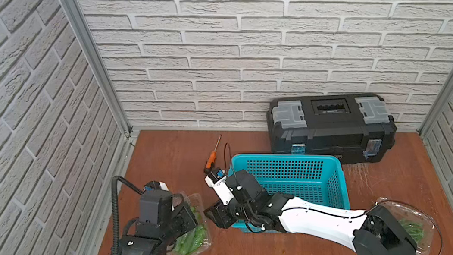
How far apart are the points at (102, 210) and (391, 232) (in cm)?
91.0
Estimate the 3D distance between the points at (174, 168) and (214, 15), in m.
0.526
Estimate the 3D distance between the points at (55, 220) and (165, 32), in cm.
63.1
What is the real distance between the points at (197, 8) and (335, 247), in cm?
81.6
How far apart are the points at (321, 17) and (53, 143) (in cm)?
83.2
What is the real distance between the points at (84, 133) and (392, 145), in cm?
101.0
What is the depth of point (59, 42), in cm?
85.6
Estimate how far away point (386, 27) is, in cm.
95.1
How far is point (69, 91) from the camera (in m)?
0.900
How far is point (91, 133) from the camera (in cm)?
102.1
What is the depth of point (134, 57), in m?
1.036
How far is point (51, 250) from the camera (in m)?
0.836
